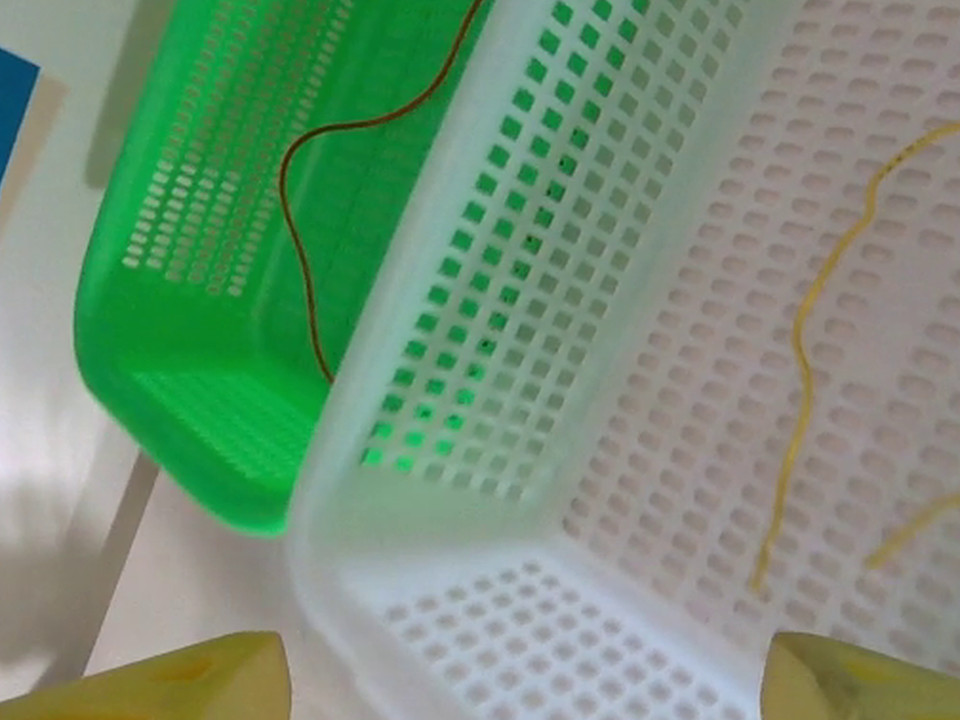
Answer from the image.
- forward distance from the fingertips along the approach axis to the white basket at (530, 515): 19.2 cm.
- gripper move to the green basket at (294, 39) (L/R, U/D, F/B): Left 13.6 cm / up 6.6 cm / forward 41.5 cm.
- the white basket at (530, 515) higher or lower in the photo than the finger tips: Higher.
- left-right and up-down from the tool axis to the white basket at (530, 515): Right 0.3 cm / down 11.2 cm.
